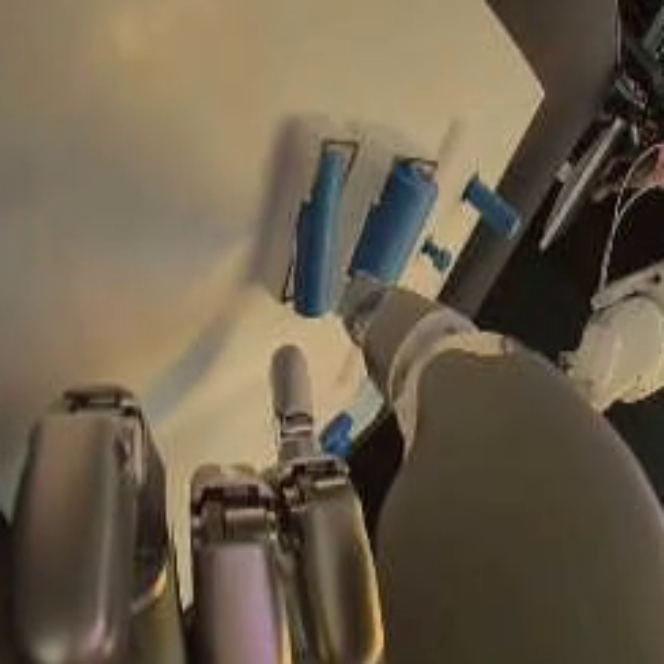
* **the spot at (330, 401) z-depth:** 304 millimeters
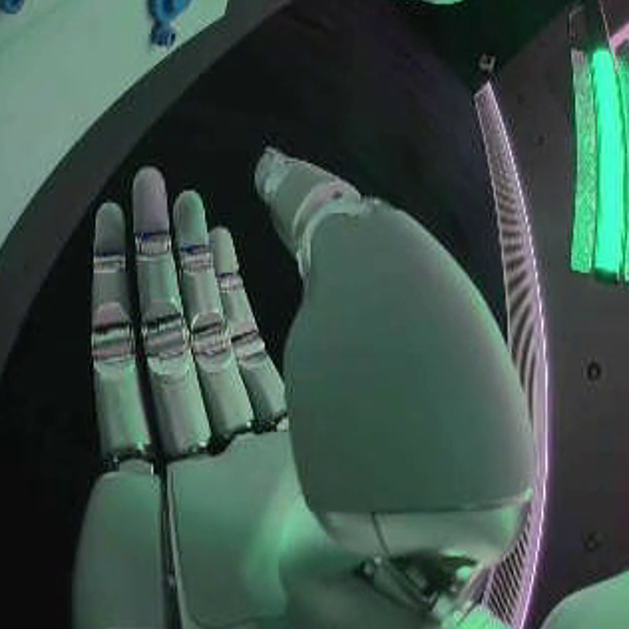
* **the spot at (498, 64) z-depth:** 1798 millimeters
